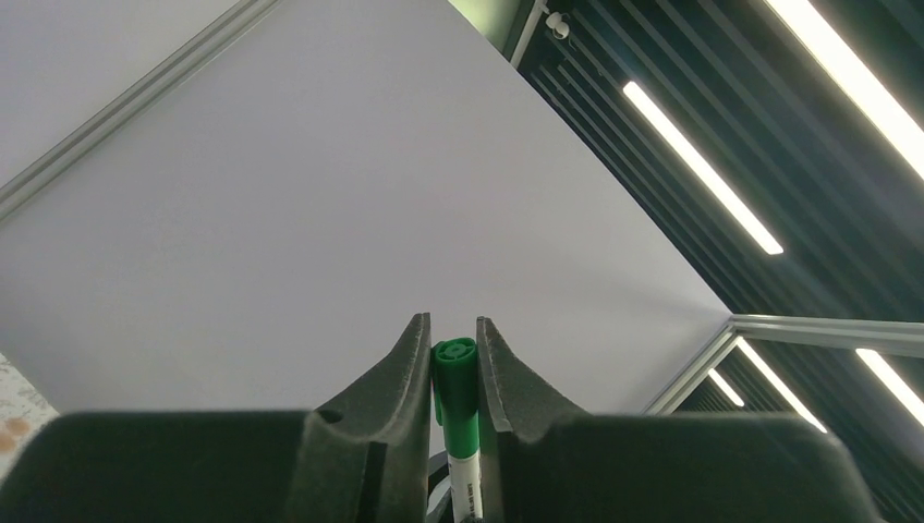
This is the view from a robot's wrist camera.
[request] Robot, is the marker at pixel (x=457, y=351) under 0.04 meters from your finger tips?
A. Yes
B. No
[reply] A
